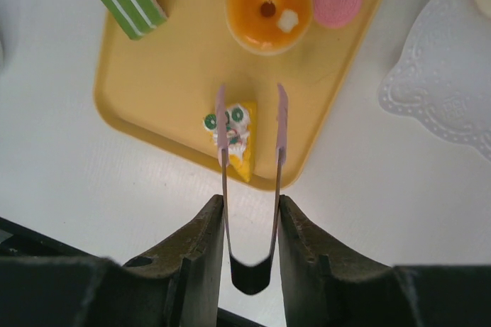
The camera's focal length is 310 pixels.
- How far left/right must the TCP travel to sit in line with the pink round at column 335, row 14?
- right 6.9 cm
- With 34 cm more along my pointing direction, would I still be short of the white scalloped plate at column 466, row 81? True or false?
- false
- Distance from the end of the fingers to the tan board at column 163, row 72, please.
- 20.2 cm
